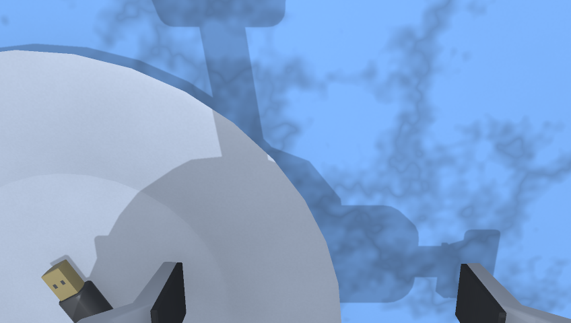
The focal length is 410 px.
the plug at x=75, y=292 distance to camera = 152 millimetres.
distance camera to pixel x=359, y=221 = 156 millimetres.
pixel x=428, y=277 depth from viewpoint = 163 millimetres.
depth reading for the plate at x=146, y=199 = 150 millimetres.
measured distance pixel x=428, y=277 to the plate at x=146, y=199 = 113 millimetres.
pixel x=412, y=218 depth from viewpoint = 156 millimetres.
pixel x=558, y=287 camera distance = 164 millimetres.
